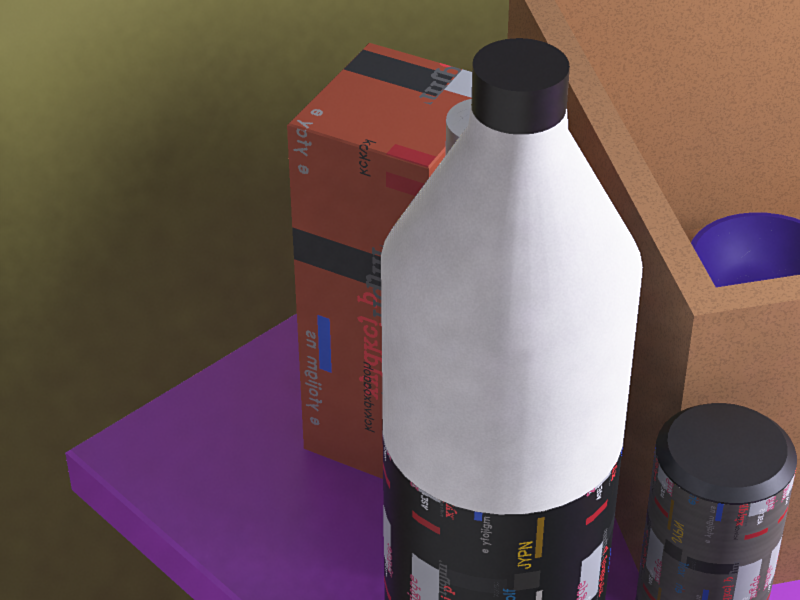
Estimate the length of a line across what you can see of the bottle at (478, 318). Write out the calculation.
True size: about 8.5 cm
Edge pixels: (382, 318), (636, 318)
Size in pixels = 636 - 382 = 254 px
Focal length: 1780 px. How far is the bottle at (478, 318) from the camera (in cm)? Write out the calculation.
Depth = focal length * true size / size in pixels = 1780 * 8.5 / 254 = 59.6 cm
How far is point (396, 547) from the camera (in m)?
0.665
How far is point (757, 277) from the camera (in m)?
0.947
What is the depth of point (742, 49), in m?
0.912
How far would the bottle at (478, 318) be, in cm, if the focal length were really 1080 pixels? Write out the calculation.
Depth = focal length * true size / size in pixels = 1080 * 8.5 / 254 = 36.1 cm
